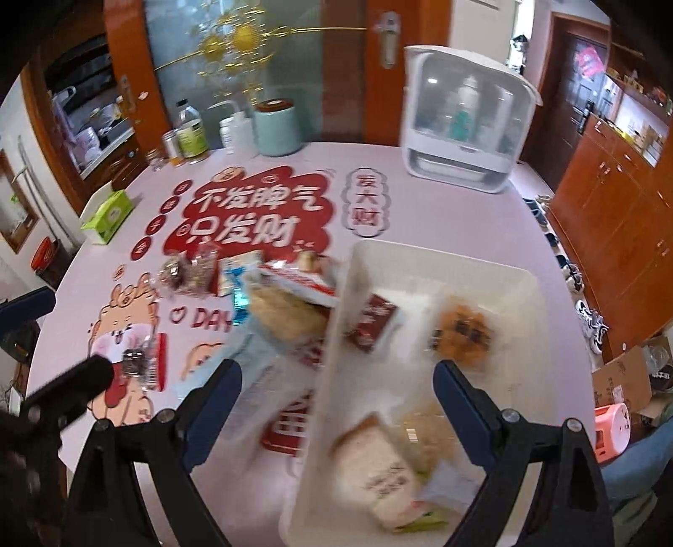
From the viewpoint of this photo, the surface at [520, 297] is 27.2 centimeters away.
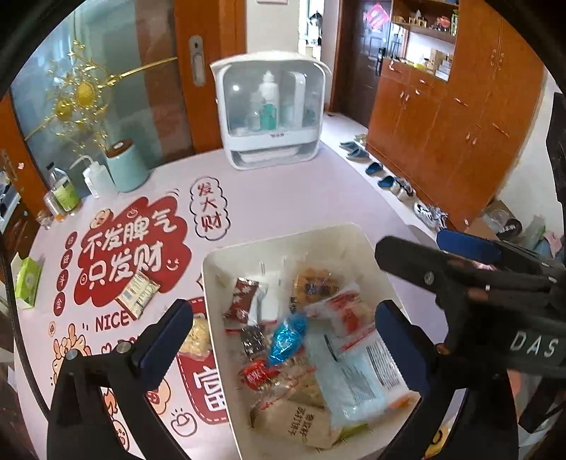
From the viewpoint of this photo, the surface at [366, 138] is 194.9 centimeters away.
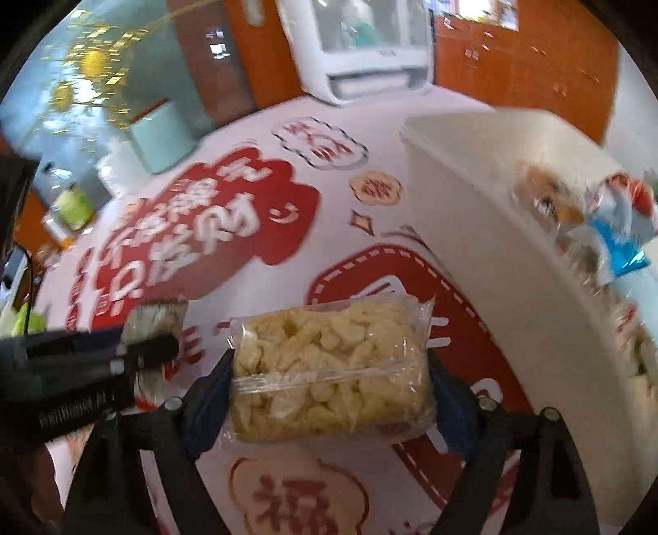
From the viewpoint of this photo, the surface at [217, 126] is 46.2 centimeters away.
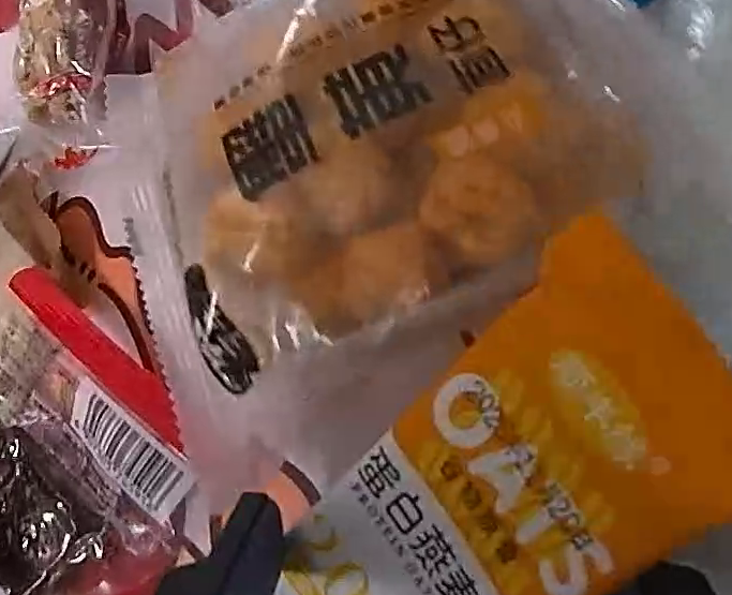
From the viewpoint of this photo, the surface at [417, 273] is 11.0 centimeters away.
